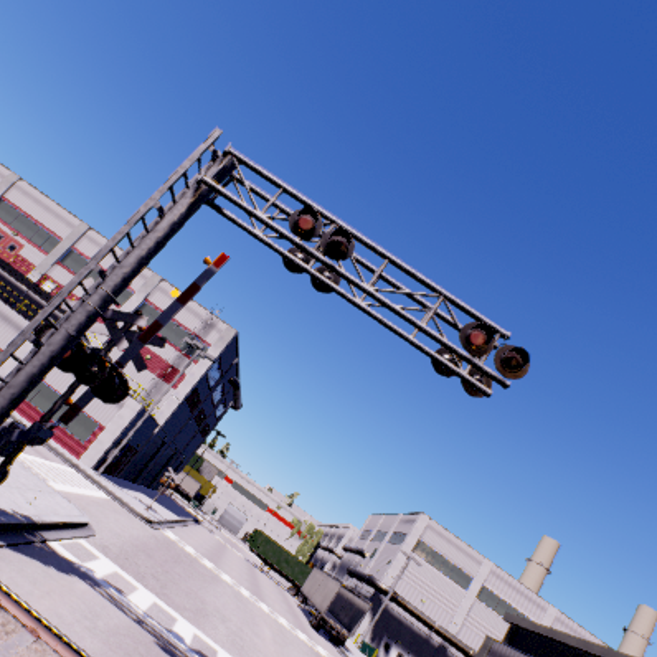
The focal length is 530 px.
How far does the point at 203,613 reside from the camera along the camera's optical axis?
17.2 meters

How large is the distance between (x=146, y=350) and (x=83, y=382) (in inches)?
1316

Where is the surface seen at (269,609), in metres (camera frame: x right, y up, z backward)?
(-3.65, -17.22, -31.03)

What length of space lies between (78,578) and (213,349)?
32304 mm

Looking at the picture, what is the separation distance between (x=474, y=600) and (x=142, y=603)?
2016 inches

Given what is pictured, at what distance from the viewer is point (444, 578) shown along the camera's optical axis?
55.4 meters

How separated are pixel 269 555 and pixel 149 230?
54.8 m

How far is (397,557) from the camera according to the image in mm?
55132

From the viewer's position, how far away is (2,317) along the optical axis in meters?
33.6

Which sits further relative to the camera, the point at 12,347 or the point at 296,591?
the point at 296,591

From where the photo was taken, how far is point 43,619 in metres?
7.04

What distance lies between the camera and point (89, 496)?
76.1ft

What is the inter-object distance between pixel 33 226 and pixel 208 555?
31.5 m

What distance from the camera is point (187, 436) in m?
53.6

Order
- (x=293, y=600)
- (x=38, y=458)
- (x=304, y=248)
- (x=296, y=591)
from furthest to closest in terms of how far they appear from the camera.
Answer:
(x=296, y=591), (x=293, y=600), (x=38, y=458), (x=304, y=248)

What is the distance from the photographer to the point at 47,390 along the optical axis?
32515 millimetres

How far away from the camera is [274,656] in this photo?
19.0 meters

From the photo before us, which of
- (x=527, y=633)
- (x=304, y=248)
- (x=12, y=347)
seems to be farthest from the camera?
(x=527, y=633)

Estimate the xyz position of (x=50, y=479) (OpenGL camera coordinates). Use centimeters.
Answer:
(-1122, -611, -2009)

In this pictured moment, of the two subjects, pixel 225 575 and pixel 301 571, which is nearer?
pixel 225 575

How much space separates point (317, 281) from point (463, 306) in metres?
3.15

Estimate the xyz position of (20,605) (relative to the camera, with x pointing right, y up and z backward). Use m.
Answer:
(-4.45, -3.99, -7.06)

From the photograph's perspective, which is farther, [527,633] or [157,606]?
[527,633]
